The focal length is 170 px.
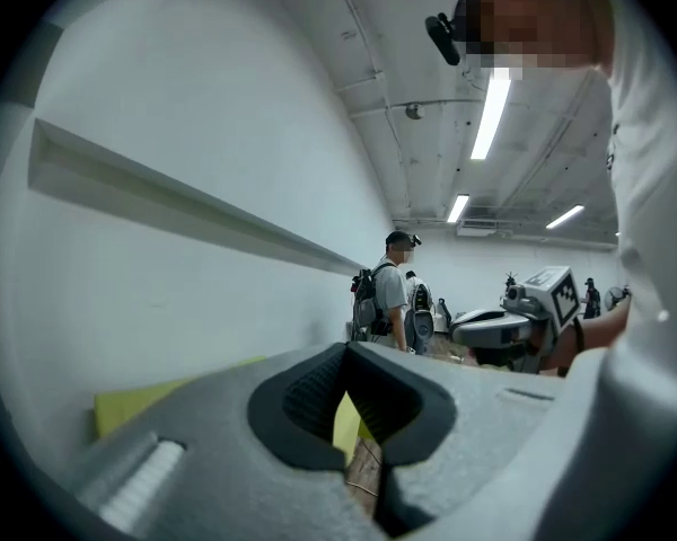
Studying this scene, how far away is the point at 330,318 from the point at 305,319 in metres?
0.429

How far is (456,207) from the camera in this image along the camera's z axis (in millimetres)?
2616

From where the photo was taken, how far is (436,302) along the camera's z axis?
415.9 centimetres

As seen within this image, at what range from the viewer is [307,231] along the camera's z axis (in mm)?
1050

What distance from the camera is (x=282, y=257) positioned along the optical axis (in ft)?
3.527

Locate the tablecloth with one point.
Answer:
[131,399]

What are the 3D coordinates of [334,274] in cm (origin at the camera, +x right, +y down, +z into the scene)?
(-4.1, 4.1, 175.0)

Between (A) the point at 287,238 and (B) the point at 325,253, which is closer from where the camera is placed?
(A) the point at 287,238

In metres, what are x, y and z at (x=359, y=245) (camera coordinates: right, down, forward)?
(0.242, -0.296, 1.949)

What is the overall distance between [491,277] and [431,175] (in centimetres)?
329.1

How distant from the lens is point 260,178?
0.684m

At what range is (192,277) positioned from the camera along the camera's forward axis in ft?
1.936

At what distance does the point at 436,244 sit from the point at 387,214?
73.45 inches

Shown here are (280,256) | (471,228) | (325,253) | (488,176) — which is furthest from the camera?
(471,228)

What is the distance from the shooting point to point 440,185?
2757mm

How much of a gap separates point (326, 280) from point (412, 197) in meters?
2.914

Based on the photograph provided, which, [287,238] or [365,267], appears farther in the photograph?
[365,267]

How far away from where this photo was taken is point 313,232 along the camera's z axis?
43.54 inches
